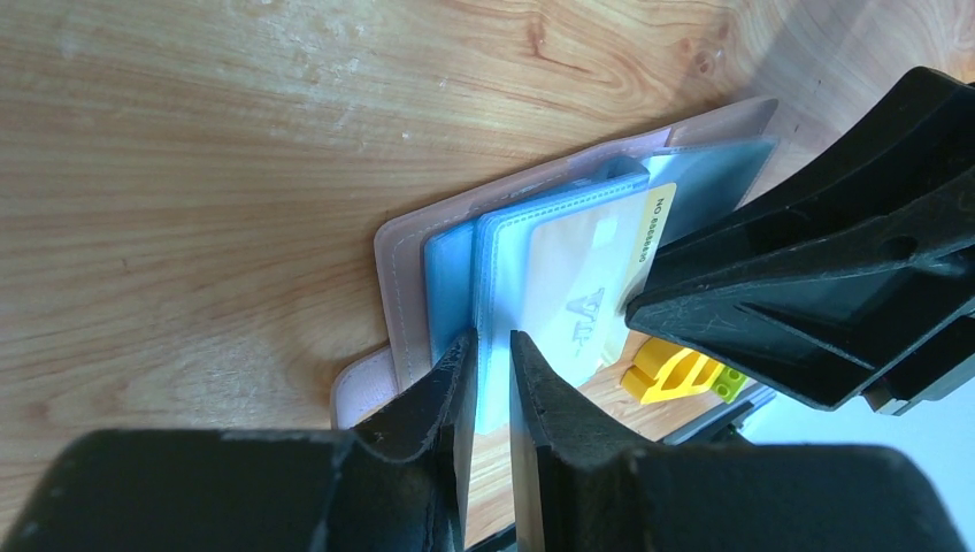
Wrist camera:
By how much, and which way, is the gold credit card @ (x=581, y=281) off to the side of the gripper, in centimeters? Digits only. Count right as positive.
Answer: 2.8
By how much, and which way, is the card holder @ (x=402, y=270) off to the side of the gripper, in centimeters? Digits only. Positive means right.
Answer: -2.1
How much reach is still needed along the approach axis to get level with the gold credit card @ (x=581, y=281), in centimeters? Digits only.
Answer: 1.7
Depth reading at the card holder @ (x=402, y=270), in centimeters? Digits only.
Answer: 12.0
